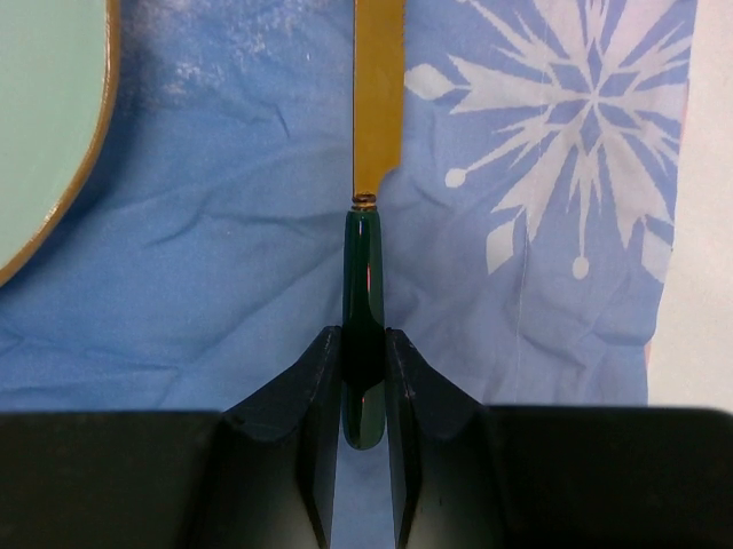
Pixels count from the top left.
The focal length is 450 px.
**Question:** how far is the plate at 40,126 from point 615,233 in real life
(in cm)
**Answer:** 18.9

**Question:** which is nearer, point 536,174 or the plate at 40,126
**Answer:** plate at 40,126

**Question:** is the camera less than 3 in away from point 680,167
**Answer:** no

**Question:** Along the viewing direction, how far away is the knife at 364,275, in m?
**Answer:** 0.138

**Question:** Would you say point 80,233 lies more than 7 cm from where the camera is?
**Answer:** yes

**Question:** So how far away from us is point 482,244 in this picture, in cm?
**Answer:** 15.4

